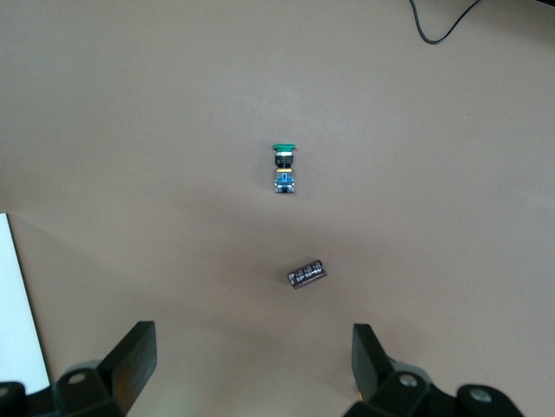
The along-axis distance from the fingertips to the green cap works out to 390 mm.
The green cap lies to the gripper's right.
